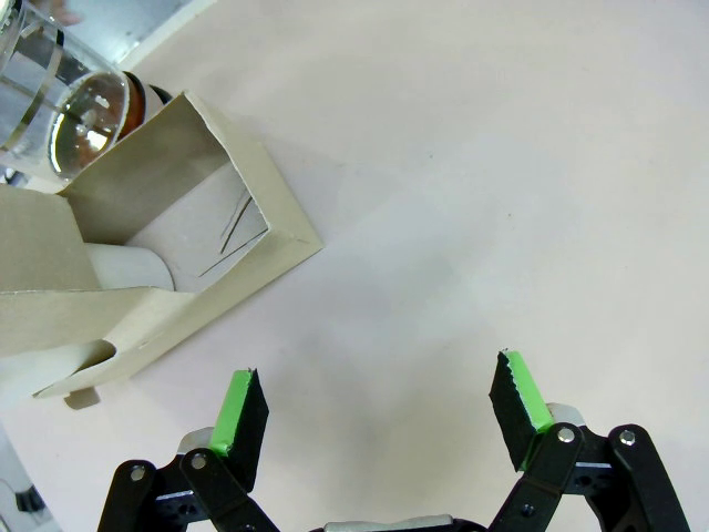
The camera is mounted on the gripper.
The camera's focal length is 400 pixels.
Operator: distance from camera to the dark drink near (139, 99)?
1) 10.9cm 2) 19.4cm 3) 61.5cm 4) 34.5cm
Robot: 2
Operator: distance from camera to the brown cardboard carrier near (167, 212)?
1) 45.9cm 2) 26.4cm
Robot: 2
Operator: distance from camera to point (399, 192)?
1) 8.2cm 2) 14.0cm 3) 24.1cm
Robot: 3
Operator: distance from camera to point (101, 473)?
1) 83.4cm 2) 26.5cm 3) 47.0cm
Robot: 2
